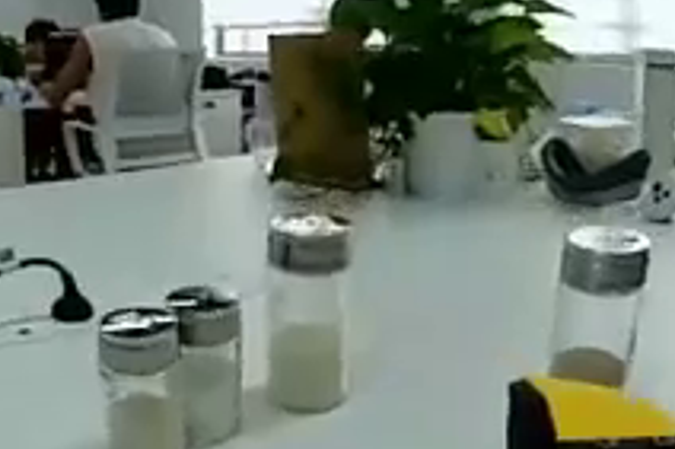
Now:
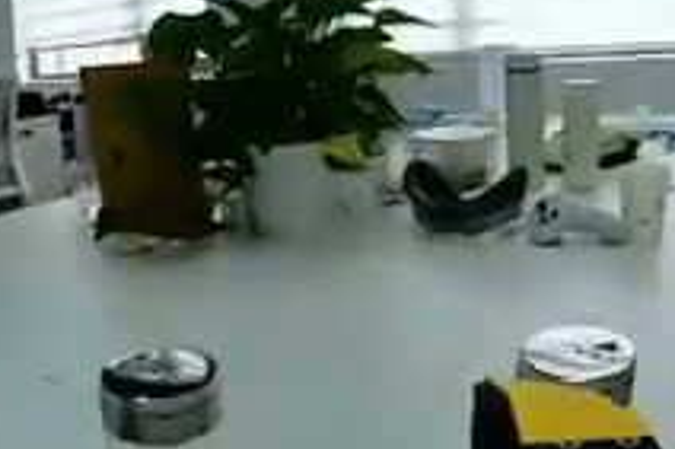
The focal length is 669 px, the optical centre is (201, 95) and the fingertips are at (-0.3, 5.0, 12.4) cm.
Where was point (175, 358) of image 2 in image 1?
[325, 221]
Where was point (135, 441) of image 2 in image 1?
[287, 269]
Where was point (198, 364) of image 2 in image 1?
[340, 225]
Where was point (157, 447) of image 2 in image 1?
[301, 275]
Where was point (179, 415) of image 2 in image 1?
[321, 247]
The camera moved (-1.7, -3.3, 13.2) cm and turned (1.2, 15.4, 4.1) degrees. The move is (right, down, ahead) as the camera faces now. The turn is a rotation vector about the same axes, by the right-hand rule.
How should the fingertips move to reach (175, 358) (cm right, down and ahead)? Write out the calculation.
Same point in image 1: (325, 221)
Lens distortion: too large to triangulate
Depth ≈ 28.9 cm
Right of the camera ≈ -1.1 cm
Down from the camera ≈ 12.0 cm
Offset = (right, down, depth) - fingertips = (-1.1, 12.0, 28.9) - (-0.3, 5.0, 12.4) = (-0.8, 7.0, 16.5) cm
Between the fingers? no
